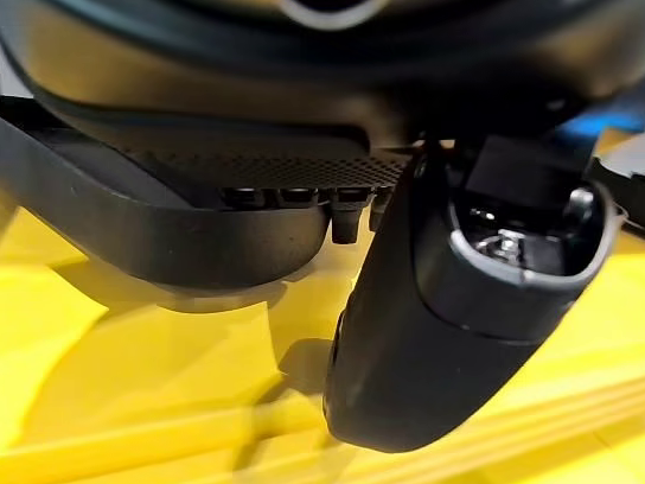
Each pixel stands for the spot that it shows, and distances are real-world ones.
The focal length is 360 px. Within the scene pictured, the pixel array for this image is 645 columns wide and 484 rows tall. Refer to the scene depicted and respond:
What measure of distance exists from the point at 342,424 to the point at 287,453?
0.027 meters

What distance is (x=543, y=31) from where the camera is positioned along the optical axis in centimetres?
4.3

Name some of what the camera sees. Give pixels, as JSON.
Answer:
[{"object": "board", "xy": [154, 375]}]

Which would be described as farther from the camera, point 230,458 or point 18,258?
point 18,258

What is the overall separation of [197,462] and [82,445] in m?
0.028

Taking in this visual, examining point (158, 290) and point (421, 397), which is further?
point (158, 290)

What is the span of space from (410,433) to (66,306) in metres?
0.121

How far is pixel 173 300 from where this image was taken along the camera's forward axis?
13.1 centimetres

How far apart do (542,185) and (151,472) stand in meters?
0.109

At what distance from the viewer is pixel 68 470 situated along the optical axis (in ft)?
0.280

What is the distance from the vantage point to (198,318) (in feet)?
0.410

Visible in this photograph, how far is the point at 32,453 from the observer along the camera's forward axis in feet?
0.273

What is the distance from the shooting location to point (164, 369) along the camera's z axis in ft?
0.348

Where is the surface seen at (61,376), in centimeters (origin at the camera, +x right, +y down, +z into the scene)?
(-7.6, 3.9, 10.2)

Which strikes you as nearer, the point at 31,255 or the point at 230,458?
the point at 230,458

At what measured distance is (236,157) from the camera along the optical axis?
68mm

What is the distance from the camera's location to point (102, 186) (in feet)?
0.438

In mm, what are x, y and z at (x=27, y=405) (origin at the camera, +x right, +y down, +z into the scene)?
(-79, 43, 93)
